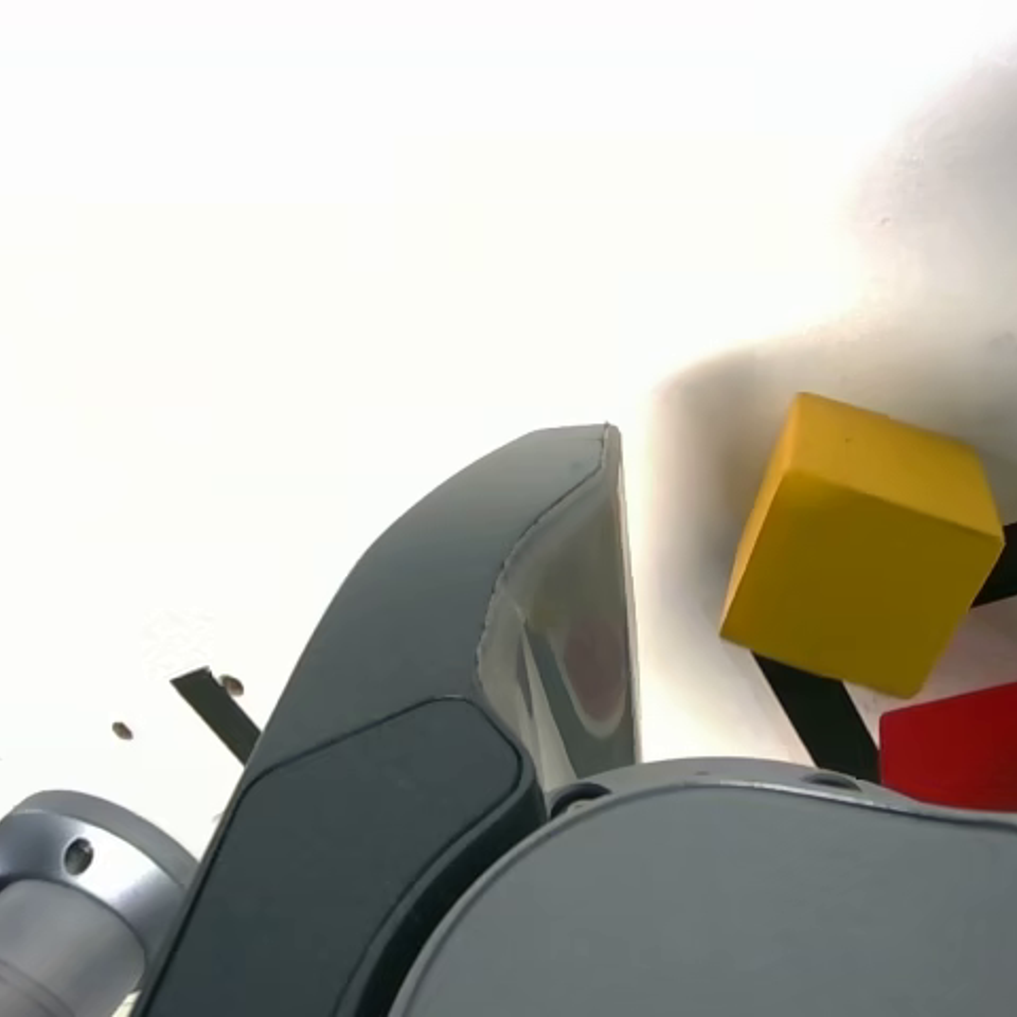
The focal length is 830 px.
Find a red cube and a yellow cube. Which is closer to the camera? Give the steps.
Red cube: pixel (979, 746), depth ≈ 18.9 cm
Yellow cube: pixel (863, 539), depth ≈ 14.8 cm
Comparison: 14.8 < 18.9
Closer: yellow cube
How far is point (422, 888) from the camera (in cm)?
6.1
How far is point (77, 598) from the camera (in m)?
0.271
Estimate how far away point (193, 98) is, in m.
0.182
